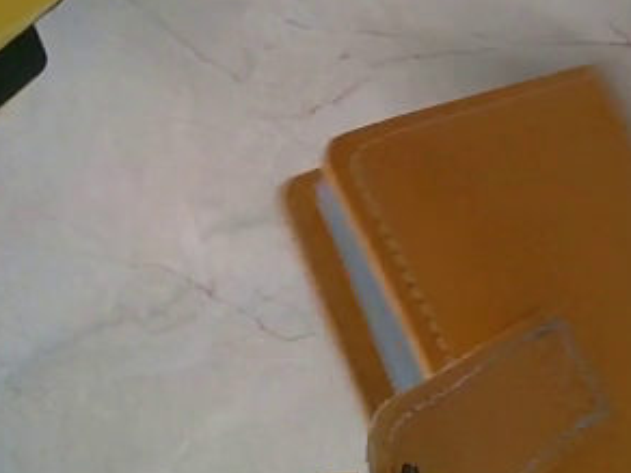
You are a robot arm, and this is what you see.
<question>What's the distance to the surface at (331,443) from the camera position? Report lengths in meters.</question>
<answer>About 0.250 m.</answer>
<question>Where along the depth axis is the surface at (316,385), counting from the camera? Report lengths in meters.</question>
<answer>That's 0.250 m.</answer>
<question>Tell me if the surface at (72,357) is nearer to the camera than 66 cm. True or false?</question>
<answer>true</answer>
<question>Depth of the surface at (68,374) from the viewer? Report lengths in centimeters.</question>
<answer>32.3 cm from the camera.</answer>
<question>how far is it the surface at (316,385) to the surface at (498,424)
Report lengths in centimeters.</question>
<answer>My estimate is 12.9 cm.</answer>
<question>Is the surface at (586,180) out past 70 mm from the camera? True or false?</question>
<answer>true</answer>
